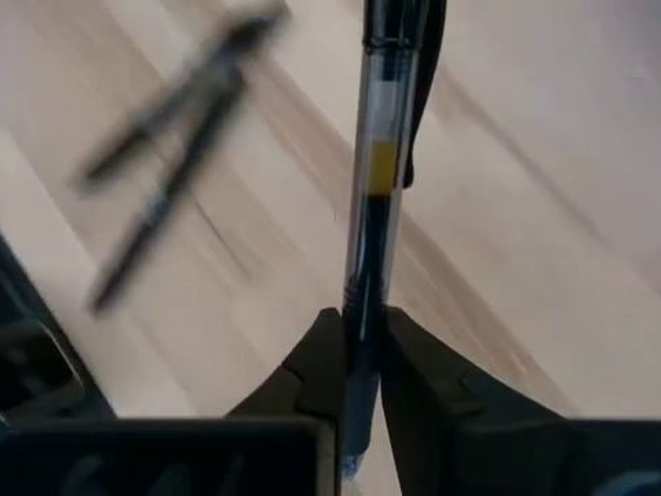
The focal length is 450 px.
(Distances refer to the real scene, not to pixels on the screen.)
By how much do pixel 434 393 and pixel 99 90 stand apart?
21.7 cm

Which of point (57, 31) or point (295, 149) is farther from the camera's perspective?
point (57, 31)

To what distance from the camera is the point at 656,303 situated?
0.156m

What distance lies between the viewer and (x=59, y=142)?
22.1 centimetres

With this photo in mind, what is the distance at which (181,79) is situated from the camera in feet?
0.650

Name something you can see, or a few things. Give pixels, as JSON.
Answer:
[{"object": "clear-barrelled black pen", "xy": [373, 179]}]

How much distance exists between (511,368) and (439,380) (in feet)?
0.390

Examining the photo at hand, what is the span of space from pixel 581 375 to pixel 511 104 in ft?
0.335

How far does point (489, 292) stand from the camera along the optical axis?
0.560 feet

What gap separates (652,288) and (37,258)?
0.279 metres

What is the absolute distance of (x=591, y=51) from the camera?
0.506 feet

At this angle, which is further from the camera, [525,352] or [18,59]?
[18,59]

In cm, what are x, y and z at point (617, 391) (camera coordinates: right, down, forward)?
(10.3, 5.2, 16.2)

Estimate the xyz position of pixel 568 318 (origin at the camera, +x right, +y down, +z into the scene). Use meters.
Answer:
(0.086, 0.026, 0.164)

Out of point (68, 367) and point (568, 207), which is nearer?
point (568, 207)

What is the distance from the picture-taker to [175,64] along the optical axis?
19.8cm

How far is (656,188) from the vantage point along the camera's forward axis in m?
0.153

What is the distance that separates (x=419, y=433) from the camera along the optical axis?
0.069 m
